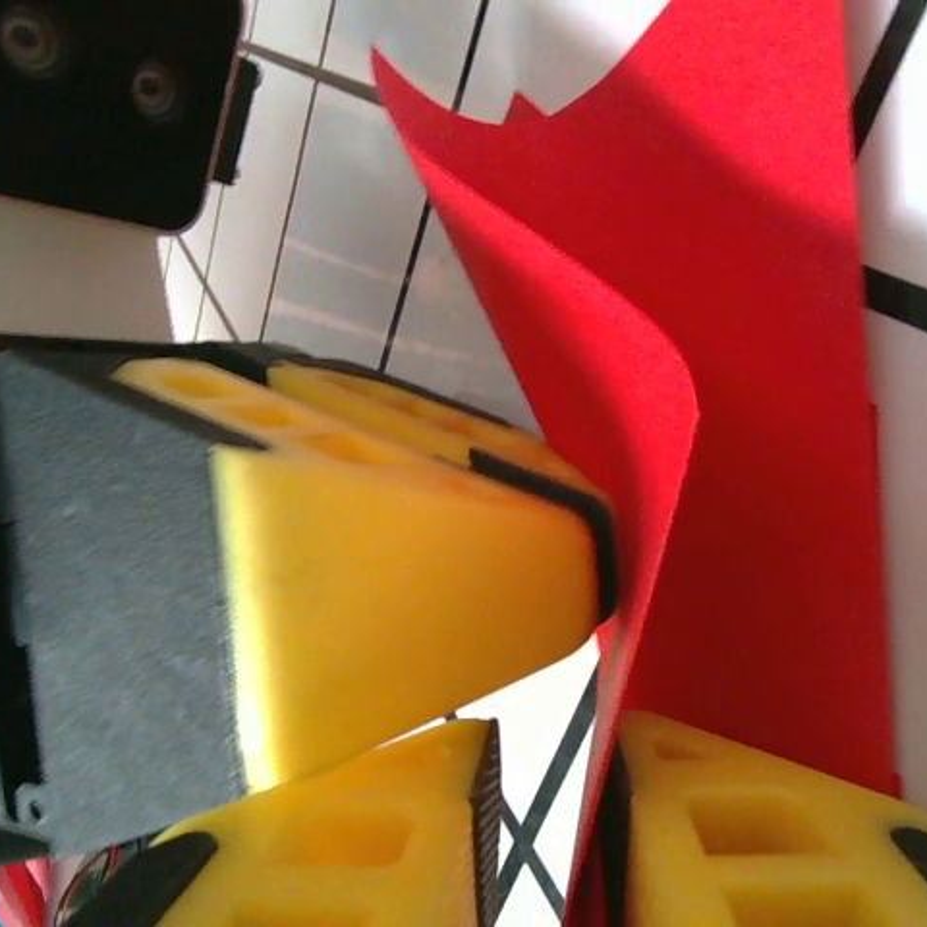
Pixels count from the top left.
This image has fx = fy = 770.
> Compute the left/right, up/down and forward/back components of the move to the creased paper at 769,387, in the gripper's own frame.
26 millimeters right / 41 millimeters up / 17 millimeters forward
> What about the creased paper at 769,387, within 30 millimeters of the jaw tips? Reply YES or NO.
NO
